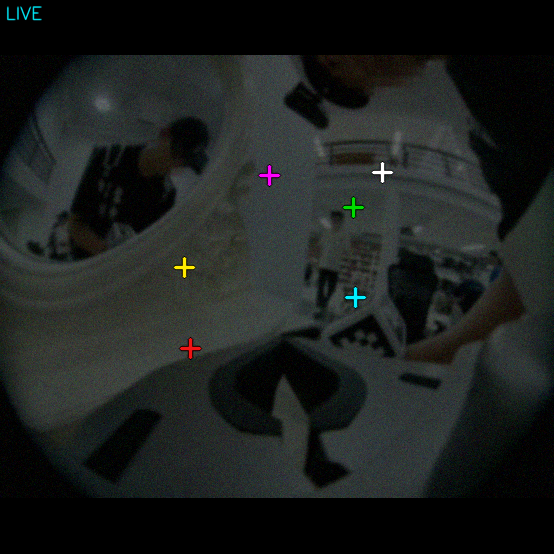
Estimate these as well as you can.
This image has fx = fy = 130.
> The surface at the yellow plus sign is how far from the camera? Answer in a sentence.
By my estimate, the surface at the yellow plus sign is 19.2 centimetres from the camera.
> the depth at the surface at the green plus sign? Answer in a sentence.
From the lens, the surface at the green plus sign is about 313.4 centimetres away.
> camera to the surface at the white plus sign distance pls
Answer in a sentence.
Along the camera's viewing axis, the surface at the white plus sign is 161.5 centimetres out.
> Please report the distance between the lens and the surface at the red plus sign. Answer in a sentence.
The surface at the red plus sign lies at roughly 13.3 centimetres from the camera.
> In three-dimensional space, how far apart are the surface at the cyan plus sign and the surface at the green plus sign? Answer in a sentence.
The segment joining the surface at the cyan plus sign and the surface at the green plus sign has a length of 246.5 centimetres.
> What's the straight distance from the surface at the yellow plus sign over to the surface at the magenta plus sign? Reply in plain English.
Straight-line distance, the surface at the yellow plus sign to the surface at the magenta plus sign: 33.9 centimetres.
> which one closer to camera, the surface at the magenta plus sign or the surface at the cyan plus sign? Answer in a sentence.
Of the surface at the magenta plus sign and the surface at the cyan plus sign, the lower depth value goes to the surface at the magenta plus sign.
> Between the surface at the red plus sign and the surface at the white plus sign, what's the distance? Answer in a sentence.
distance from the surface at the red plus sign to the surface at the white plus sign is roughly 316.6 centimetres
